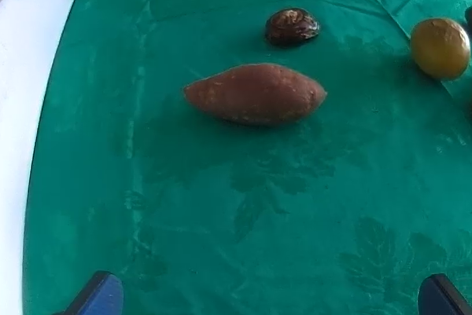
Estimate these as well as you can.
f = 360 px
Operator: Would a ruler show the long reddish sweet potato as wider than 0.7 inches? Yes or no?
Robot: yes
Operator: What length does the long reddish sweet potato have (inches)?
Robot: 3.7 inches
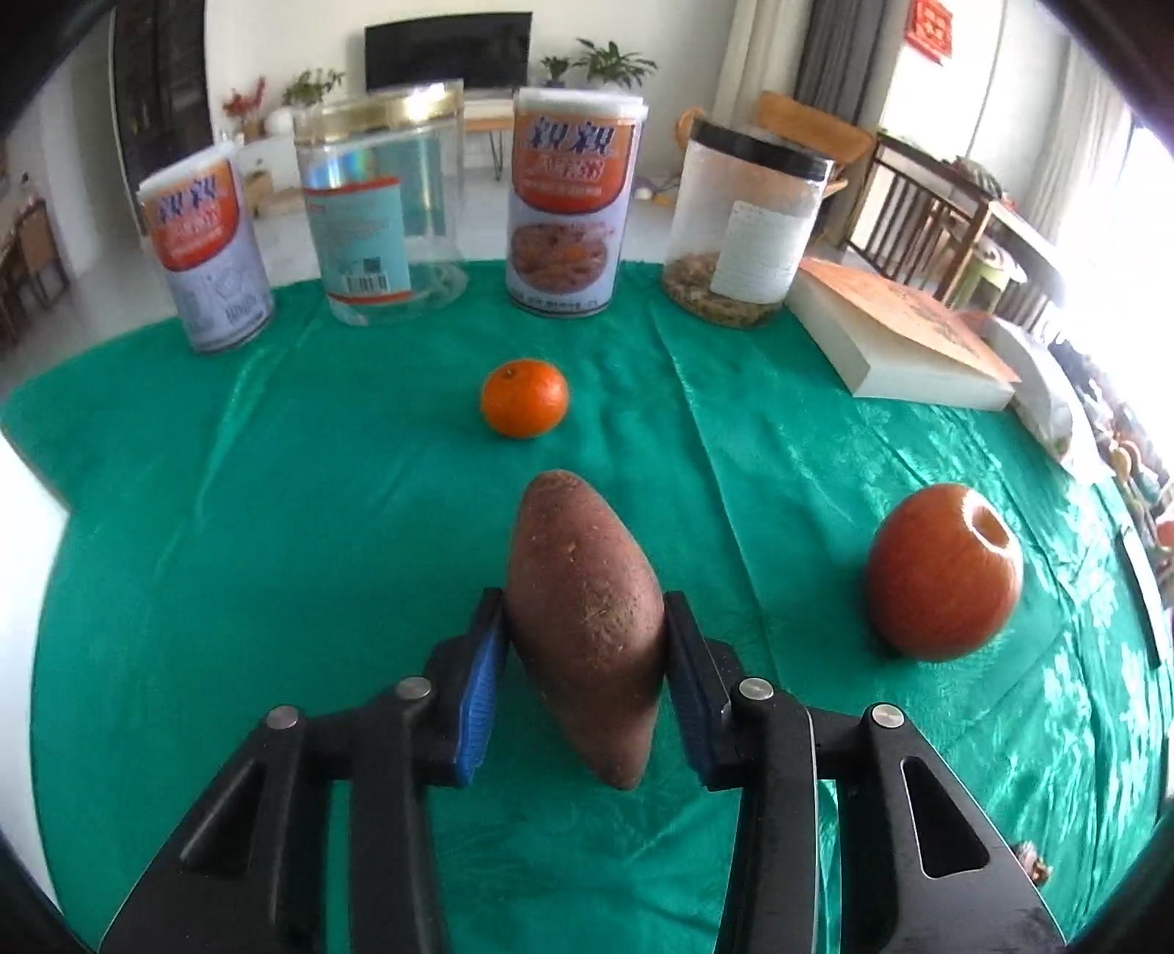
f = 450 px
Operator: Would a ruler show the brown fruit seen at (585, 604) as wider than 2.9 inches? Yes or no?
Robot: no
